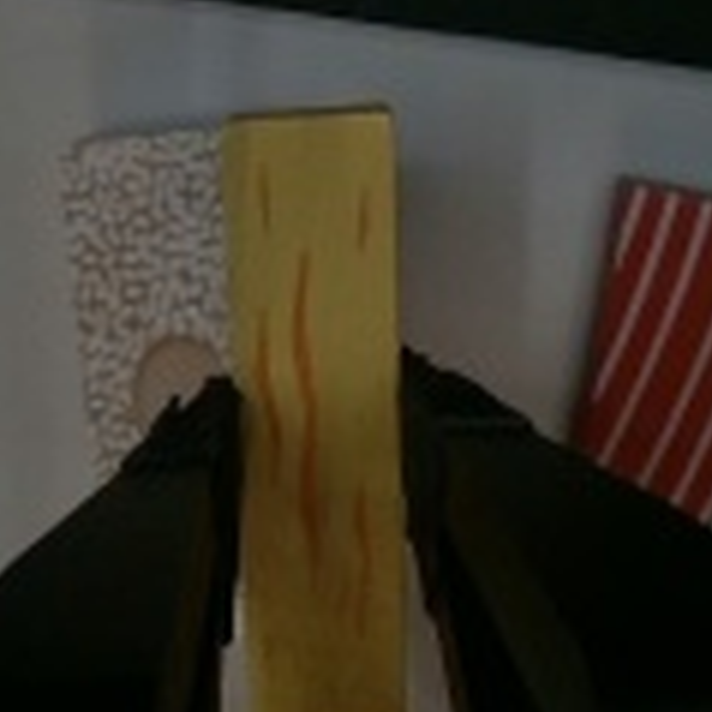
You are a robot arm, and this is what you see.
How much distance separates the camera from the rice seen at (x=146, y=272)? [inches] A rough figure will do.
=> About 7in from the camera.
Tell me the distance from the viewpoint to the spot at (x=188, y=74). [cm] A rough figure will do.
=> I'd estimate 17cm.
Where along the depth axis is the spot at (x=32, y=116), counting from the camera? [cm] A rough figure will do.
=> Around 17cm.
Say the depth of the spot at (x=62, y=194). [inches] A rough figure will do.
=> 7in or so.
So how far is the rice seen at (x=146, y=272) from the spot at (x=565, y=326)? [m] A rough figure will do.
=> The distance is about 0.08m.
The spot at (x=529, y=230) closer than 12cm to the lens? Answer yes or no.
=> no
